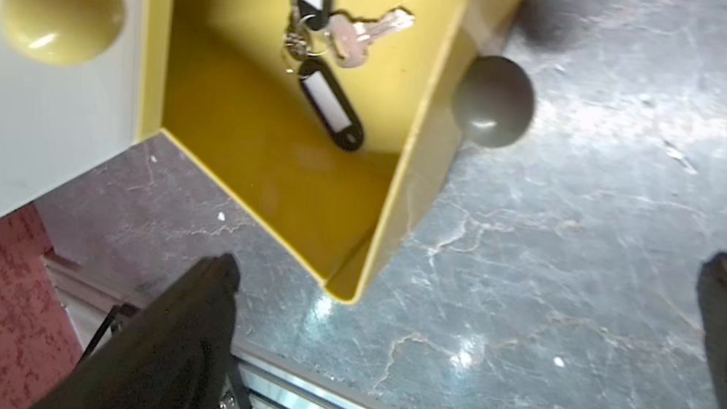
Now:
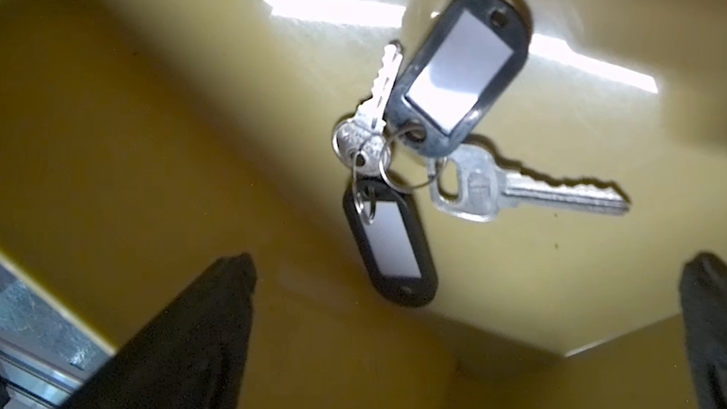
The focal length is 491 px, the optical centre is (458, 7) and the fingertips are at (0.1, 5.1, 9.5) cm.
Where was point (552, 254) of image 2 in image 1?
[403, 77]
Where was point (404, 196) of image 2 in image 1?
[322, 66]
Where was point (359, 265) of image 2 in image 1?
[322, 129]
